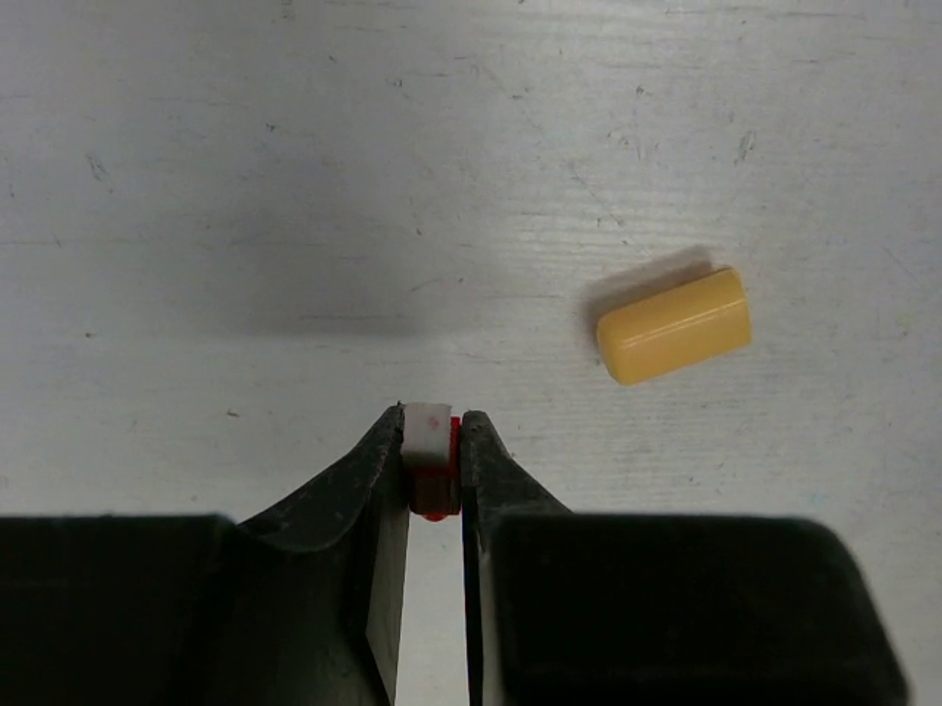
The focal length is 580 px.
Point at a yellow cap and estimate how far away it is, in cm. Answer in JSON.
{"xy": [695, 322], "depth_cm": 15.7}
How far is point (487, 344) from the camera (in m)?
0.179
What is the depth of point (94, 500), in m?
0.207
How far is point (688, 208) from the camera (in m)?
0.158
